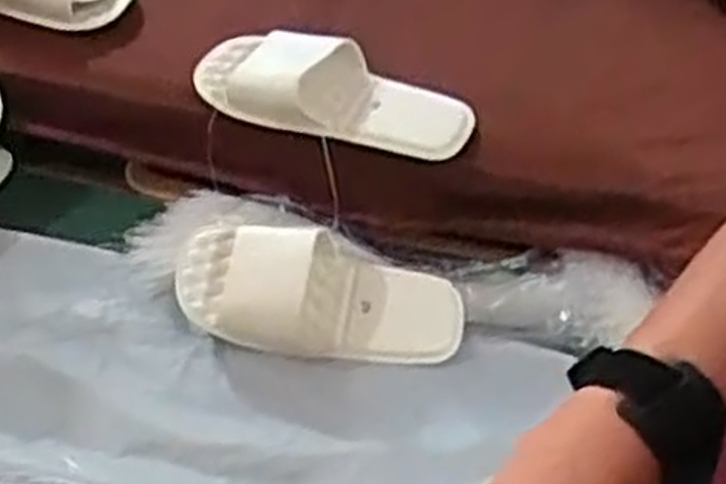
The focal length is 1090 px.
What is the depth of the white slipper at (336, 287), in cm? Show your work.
Edge pixels: (174, 274), (466, 316)
True size across the line of sight ≈ 23.9 cm
Size in pixels = √((466 − 174)² + (316 − 274)²) = 295 px
Distance from the camera = focal length × true size ÷ size in pixels = 1090 × 23.9 ÷ 295 = 88.3 cm
